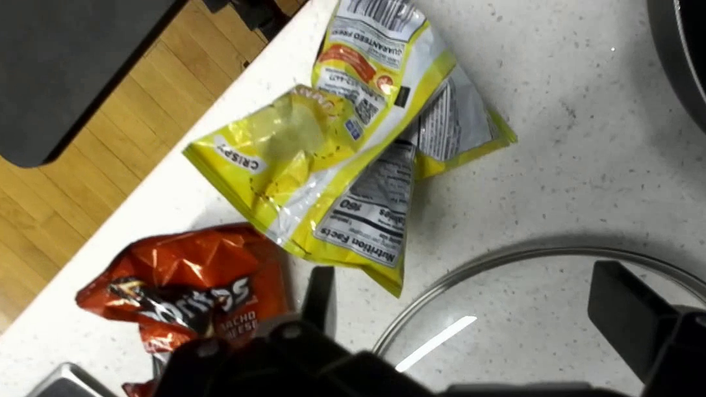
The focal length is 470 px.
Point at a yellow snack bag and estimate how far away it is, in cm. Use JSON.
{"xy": [344, 156], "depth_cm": 22.7}
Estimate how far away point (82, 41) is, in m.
0.31
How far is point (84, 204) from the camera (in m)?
1.25
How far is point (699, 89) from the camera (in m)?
0.21
